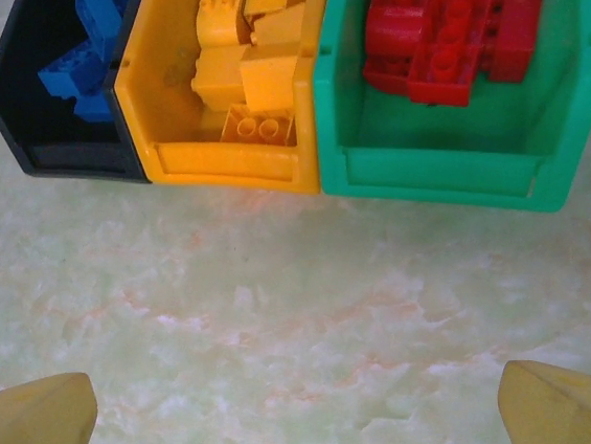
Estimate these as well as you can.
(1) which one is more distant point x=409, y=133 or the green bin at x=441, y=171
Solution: Point x=409, y=133 is further.
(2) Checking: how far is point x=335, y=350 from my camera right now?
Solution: Somewhere near 23.8 centimetres.
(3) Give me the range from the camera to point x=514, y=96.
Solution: 24.4 centimetres.
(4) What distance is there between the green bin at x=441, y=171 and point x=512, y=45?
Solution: Around 8.4 centimetres.
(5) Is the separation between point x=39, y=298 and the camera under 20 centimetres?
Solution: no
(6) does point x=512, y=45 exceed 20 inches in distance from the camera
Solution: no
